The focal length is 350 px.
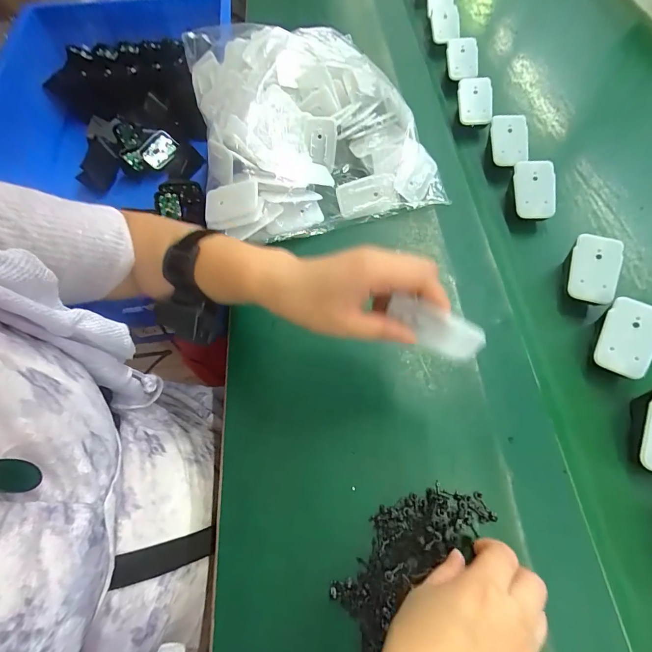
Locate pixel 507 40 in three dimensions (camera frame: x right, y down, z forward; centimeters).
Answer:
(57.6, -90.8, 112.6)

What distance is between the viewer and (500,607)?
0.202m

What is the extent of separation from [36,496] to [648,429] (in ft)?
1.394

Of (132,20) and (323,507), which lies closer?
(323,507)

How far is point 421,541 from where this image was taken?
0.910ft

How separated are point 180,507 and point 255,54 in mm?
531

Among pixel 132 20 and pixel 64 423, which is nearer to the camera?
pixel 64 423

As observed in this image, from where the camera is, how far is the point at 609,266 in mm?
342

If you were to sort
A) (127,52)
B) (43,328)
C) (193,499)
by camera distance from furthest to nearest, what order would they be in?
1. (127,52)
2. (193,499)
3. (43,328)

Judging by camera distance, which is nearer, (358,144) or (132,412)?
(132,412)

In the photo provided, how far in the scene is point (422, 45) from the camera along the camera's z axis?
57.8cm

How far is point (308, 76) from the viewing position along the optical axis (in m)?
0.447

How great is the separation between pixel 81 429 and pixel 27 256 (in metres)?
0.116

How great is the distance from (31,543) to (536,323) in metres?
0.424

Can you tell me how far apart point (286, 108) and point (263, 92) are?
33 millimetres

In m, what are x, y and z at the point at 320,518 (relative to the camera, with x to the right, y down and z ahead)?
(-0.006, 0.217, 0.400)

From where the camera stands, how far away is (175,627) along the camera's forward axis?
29.8 cm

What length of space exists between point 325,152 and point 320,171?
0.044 meters

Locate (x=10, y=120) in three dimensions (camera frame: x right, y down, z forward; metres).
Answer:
(-0.568, -0.370, 0.638)

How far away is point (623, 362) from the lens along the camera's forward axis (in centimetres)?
31.2

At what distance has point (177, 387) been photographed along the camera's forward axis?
0.477 metres

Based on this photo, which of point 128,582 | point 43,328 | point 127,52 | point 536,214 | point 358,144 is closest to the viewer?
point 43,328

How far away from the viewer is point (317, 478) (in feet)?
1.345
